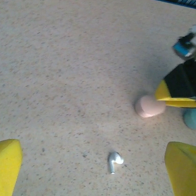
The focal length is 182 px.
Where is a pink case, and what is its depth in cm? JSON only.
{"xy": [150, 106], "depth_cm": 33.8}
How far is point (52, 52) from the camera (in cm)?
35.1
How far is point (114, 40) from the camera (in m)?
0.423
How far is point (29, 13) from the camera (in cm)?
37.5
